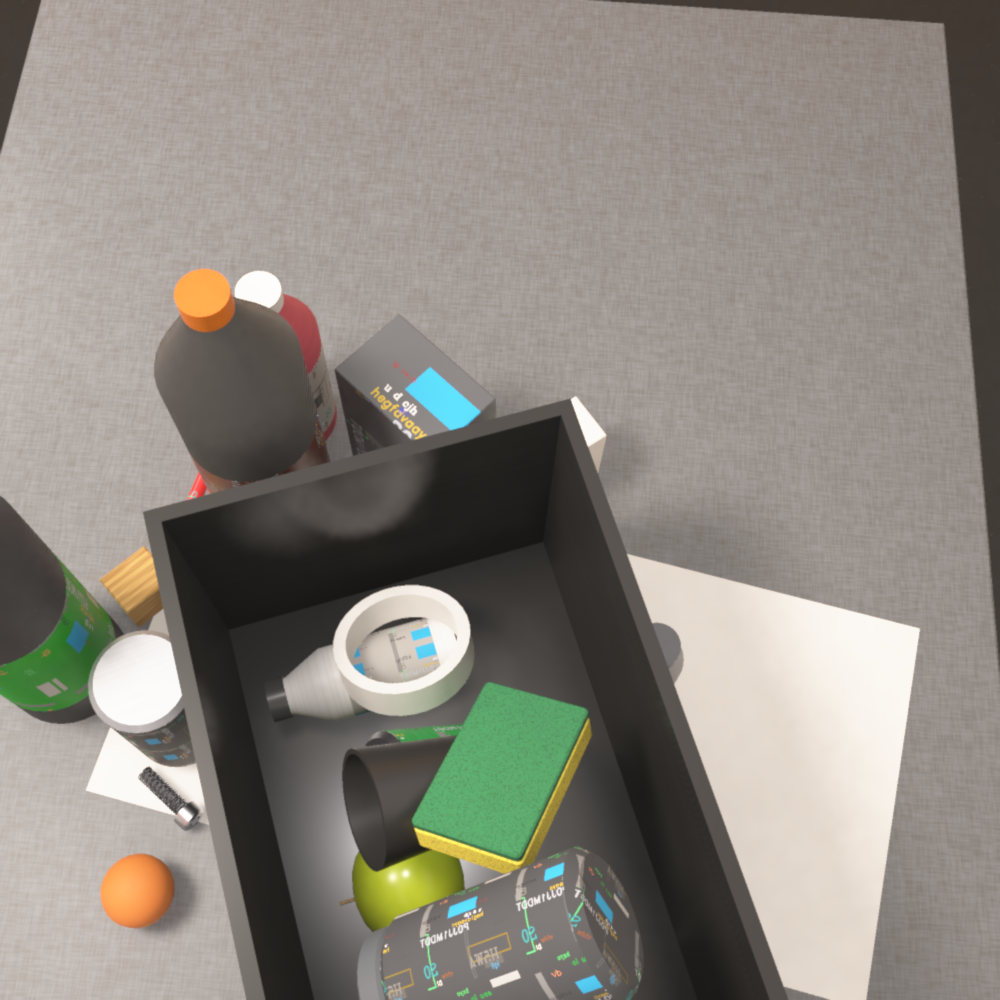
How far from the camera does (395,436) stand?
848 millimetres

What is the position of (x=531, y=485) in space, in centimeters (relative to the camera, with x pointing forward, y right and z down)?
(84.8, 2.1, -1.0)

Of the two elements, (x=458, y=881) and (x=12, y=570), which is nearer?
(x=12, y=570)

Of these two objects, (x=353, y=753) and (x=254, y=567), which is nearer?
(x=353, y=753)

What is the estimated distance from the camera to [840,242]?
1072 mm

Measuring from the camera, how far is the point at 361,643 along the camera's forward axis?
0.878m

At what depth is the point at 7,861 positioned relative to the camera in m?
0.867

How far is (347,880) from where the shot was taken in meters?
0.863

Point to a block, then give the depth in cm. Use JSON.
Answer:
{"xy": [135, 586], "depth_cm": 90.5}

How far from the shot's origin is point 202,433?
0.747 metres

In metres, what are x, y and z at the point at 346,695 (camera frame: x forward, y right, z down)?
(0.865, -0.105, 0.133)

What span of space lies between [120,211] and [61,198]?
0.173 feet

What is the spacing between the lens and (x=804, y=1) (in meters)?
2.383

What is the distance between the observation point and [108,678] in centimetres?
79.2

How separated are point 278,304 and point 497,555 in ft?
0.835

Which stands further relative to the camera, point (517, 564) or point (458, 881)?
point (517, 564)

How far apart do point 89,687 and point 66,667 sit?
33 millimetres

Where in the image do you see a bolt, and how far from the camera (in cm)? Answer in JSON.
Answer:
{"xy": [172, 799], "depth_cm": 87.1}

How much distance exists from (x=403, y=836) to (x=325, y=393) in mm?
366
